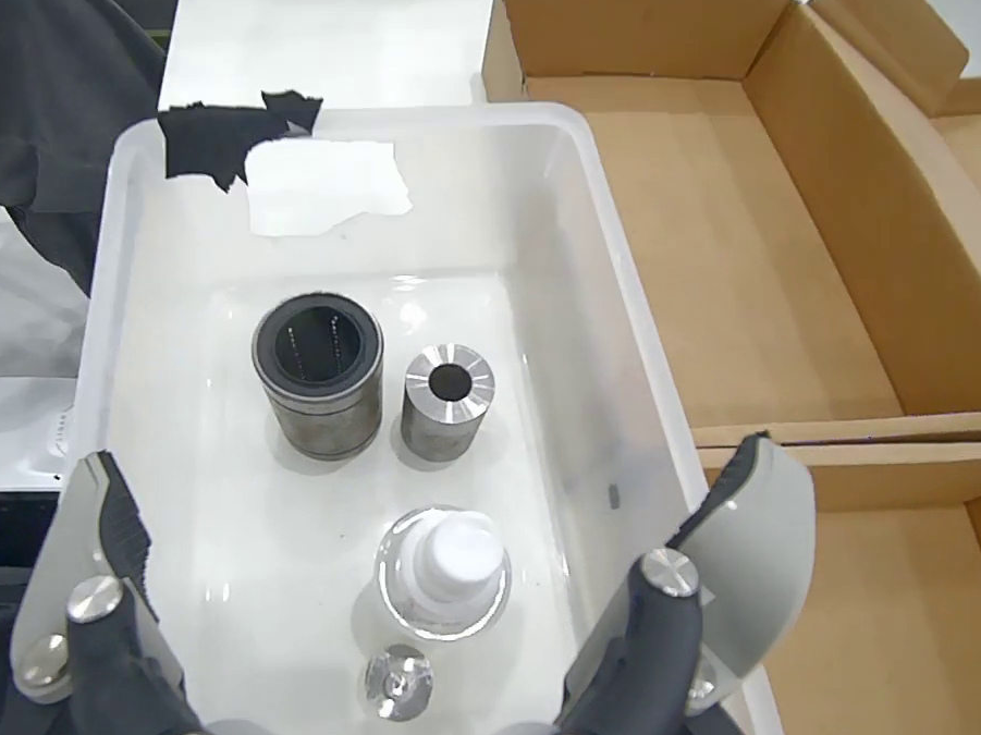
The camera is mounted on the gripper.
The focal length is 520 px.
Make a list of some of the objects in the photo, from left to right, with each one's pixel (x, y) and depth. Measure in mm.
small silver metal part: [44, 662], 79 mm
black tape: [215, 142], 218 mm
silver metal cylinder: [318, 357], 241 mm
small silver metal part: [399, 680], 181 mm
silver metal cylinder: [450, 388], 232 mm
small silver metal part: [670, 571], 83 mm

